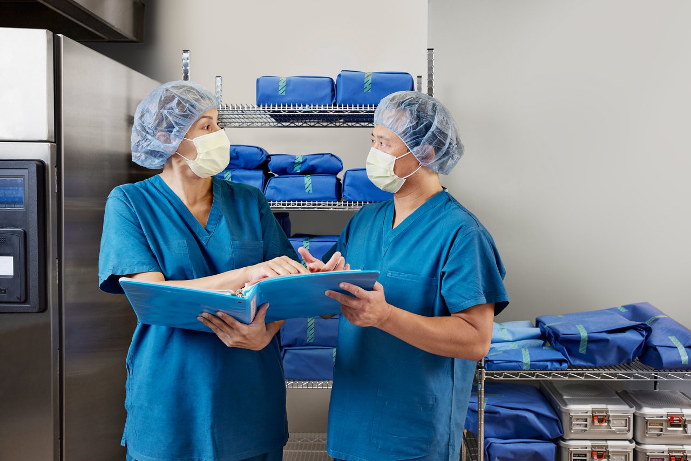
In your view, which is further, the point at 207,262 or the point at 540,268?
the point at 540,268

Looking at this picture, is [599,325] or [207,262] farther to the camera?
[599,325]

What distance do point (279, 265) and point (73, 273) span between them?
1.13 metres

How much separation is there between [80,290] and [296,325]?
91 centimetres

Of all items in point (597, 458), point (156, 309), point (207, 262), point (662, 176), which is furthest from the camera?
point (662, 176)

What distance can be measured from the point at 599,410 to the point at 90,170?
2292 mm

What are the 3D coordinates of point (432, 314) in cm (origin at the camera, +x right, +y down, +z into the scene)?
(24, 23, 141)

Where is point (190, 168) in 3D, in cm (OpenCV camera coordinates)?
(-43, -17, 145)

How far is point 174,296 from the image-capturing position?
3.43 feet

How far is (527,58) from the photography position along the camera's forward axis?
2693mm

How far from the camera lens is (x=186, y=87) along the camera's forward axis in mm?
1481

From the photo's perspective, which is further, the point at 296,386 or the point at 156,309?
the point at 296,386

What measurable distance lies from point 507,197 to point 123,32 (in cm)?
213

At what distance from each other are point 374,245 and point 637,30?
205 cm

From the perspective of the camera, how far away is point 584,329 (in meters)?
2.17

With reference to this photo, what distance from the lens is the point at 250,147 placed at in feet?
7.93

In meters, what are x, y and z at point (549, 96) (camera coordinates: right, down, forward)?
(1.05, -0.69, 2.69)

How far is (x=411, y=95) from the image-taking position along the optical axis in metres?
1.61

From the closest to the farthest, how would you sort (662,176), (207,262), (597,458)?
1. (207,262)
2. (597,458)
3. (662,176)

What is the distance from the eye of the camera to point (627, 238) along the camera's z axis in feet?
8.75

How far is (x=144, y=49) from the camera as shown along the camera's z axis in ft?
9.37

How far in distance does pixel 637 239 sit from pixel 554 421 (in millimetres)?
1076

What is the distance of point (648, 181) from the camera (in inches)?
104
